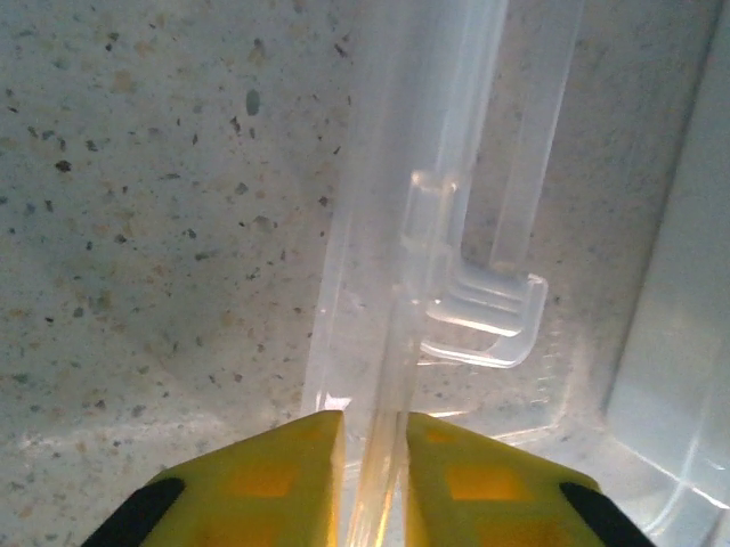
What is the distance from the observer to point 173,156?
0.315 feet

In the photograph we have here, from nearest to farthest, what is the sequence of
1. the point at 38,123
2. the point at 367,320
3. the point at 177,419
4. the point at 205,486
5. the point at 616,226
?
the point at 205,486, the point at 38,123, the point at 177,419, the point at 367,320, the point at 616,226

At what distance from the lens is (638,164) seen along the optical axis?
0.597 ft

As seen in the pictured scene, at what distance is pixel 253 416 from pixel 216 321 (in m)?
0.030

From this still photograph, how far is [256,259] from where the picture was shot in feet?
0.362

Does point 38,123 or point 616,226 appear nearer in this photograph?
point 38,123

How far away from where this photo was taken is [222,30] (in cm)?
9.5

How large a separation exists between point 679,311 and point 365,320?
0.156 meters

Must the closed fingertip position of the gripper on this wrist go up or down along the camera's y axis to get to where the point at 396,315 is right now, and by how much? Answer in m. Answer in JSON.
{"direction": "up", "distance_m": 0.022}

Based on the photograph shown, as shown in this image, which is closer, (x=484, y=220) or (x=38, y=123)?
(x=38, y=123)

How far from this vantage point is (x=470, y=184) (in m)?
0.135

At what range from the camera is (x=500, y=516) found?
0.057 meters

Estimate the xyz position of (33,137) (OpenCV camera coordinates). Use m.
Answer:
(-0.063, -0.026, 0.083)

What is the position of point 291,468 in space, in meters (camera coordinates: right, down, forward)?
(-0.012, 0.031, 0.069)

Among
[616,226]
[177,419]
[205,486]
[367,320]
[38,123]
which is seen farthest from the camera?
[616,226]

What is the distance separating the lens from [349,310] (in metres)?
0.127

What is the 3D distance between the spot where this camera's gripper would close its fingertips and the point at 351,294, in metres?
0.044

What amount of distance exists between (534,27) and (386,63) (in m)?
0.053

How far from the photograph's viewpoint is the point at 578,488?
0.201 ft

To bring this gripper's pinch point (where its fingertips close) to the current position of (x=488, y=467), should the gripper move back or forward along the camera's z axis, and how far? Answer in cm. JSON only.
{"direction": "back", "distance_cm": 2.3}

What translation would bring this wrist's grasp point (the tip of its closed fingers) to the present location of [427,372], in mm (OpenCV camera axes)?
(19, -1, 55)

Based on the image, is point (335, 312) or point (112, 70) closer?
point (112, 70)

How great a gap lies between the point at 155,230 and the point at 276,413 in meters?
0.059

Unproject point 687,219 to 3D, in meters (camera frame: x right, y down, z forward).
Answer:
(0.144, -0.024, 0.196)

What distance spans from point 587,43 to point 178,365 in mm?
163

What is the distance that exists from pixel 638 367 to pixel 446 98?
167 millimetres

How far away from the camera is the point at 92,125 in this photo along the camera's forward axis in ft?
0.287
